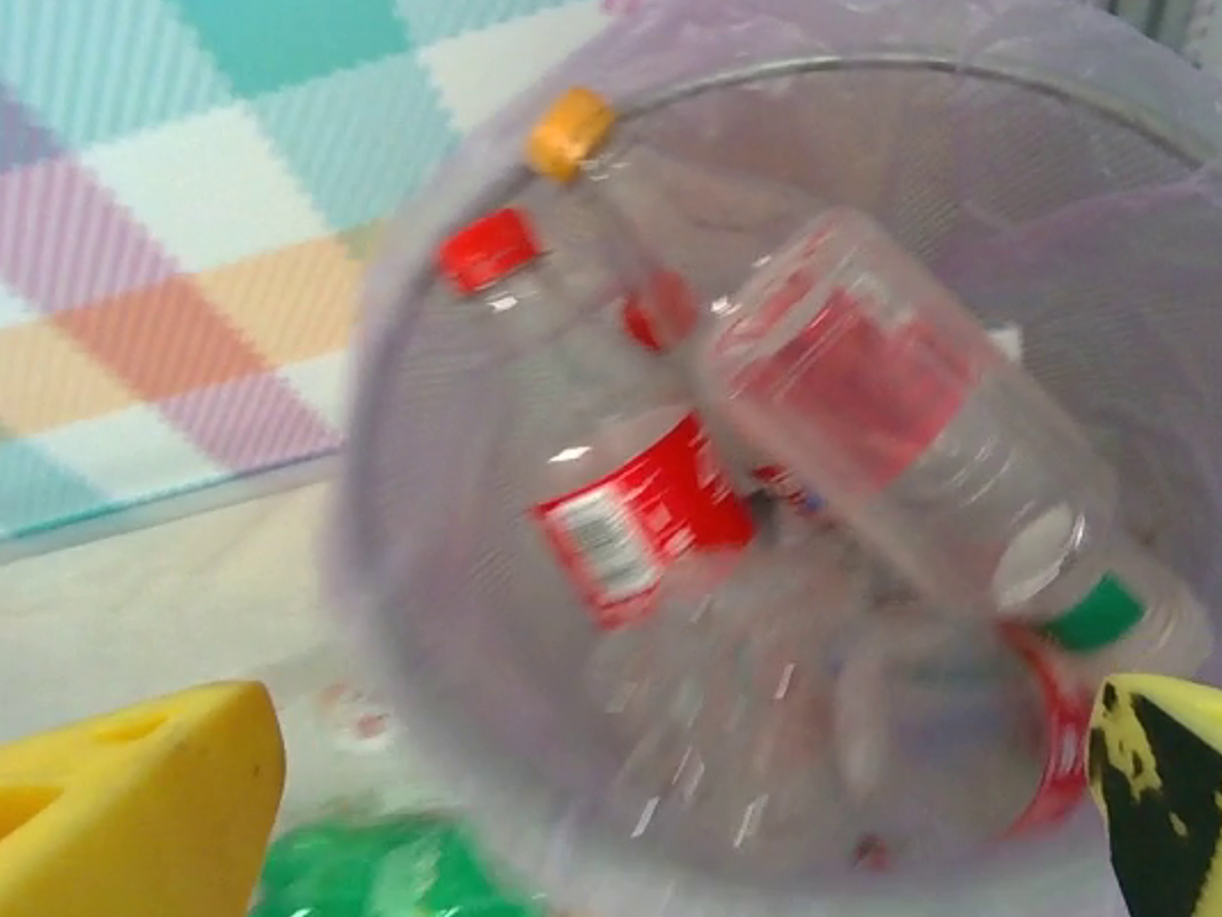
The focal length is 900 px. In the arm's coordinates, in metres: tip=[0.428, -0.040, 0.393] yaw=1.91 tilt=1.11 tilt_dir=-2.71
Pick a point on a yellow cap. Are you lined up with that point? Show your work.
Yellow cap: pixel (578, 120)
Where the gripper would land if lowered straight down: (773, 877)
Offset right in the picture ≈ -0.044 m
Offset up in the picture ≈ 0.210 m
Picture right, in the arm's axes = (cos(yaw), sin(yaw)) = (cos(1.91), sin(1.91)) = (-0.333, 0.943)
Picture up, in the arm's axes = (-sin(yaw), cos(yaw)) = (-0.943, -0.333)
Move = offset right × picture right + offset up × picture up = -0.044 × (-0.333, 0.943) + 0.210 × (-0.943, -0.333) = (-0.183, -0.111) m
Goal = tip + move = (0.428, -0.040) + (-0.183, -0.111) = (0.245, -0.151) m
Distance to move = √((-0.183)² + (-0.111)²) = 0.214 m
Lined up (within 0.02 m)? 0.214 ≥ 0.02, so no
